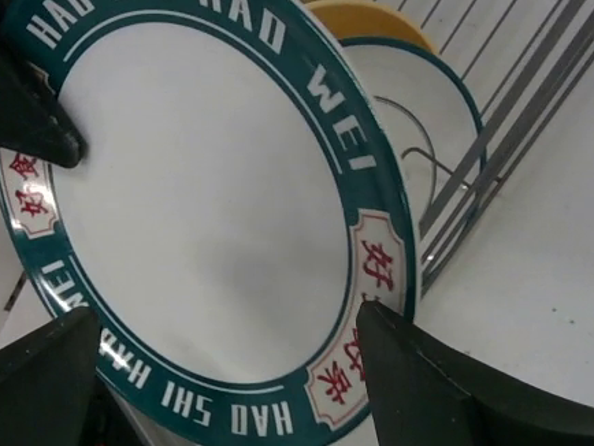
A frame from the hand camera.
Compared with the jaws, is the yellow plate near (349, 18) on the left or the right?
right
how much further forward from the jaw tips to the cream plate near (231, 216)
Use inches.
around 1.7 inches
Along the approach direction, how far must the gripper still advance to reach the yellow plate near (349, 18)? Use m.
around 0.198 metres
